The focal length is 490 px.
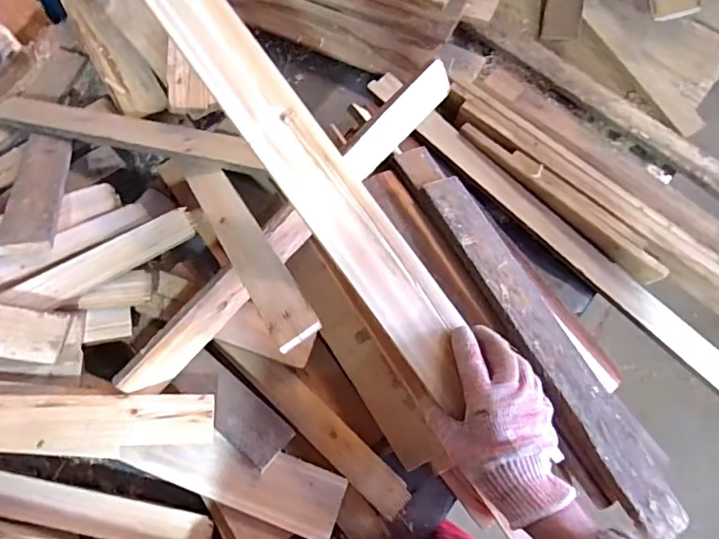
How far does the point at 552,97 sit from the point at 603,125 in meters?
0.09

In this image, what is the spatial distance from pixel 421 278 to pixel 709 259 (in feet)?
1.50

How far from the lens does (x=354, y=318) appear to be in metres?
0.65

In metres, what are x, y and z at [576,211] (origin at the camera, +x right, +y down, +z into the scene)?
(0.308, -0.085, 0.740)

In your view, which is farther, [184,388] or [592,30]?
[592,30]

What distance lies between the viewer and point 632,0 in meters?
0.88

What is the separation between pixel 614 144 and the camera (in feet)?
2.68

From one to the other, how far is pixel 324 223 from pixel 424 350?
0.16 metres

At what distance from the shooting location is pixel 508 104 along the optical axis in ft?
2.59

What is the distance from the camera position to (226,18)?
50.6 cm

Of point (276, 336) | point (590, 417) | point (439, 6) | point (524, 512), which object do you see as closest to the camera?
point (524, 512)

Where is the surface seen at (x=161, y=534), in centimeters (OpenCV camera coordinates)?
(-25.3, 33.5, 60.1)

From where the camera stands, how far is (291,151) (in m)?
0.50

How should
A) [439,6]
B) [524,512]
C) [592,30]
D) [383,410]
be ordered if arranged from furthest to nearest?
[592,30] → [439,6] → [383,410] → [524,512]

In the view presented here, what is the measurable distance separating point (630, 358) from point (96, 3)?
1513 millimetres

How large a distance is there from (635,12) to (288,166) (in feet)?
2.40

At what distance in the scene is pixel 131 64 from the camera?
2.482ft

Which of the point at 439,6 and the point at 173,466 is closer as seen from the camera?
the point at 173,466

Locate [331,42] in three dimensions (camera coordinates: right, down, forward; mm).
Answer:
(-51, -383, 821)

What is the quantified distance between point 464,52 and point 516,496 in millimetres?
671

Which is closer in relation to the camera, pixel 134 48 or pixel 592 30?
pixel 134 48

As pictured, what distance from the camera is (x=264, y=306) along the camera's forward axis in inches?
20.54

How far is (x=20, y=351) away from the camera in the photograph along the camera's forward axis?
0.51 metres
